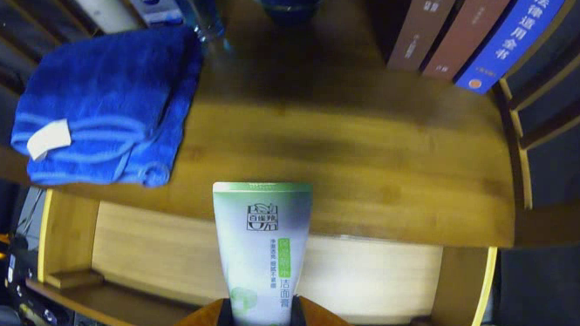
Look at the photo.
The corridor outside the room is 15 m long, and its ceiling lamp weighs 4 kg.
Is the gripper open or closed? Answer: Closed around the tube
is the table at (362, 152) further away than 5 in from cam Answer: yep
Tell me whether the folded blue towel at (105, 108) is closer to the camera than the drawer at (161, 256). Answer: yep
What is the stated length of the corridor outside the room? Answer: The stated length of the corridor is 15 m.
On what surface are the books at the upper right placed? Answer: On the wooden table
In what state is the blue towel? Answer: The blue towel is folded.
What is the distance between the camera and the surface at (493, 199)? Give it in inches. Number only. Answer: 8.9
